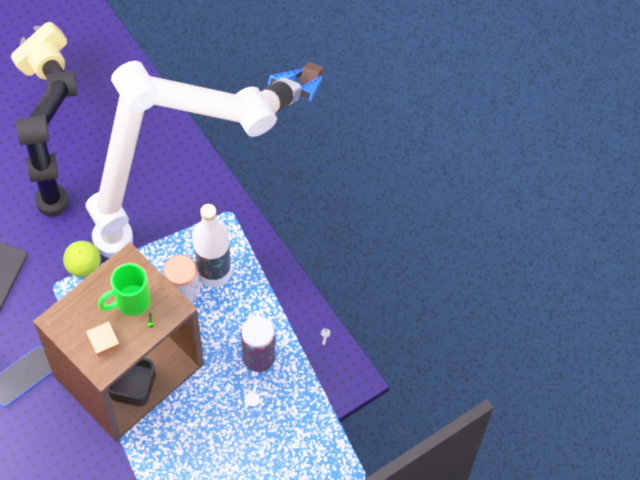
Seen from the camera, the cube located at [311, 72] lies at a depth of 3.36 metres.
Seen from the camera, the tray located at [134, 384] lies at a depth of 3.37 metres.
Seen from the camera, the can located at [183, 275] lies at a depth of 3.38 metres.
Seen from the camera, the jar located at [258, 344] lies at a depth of 3.27 metres.
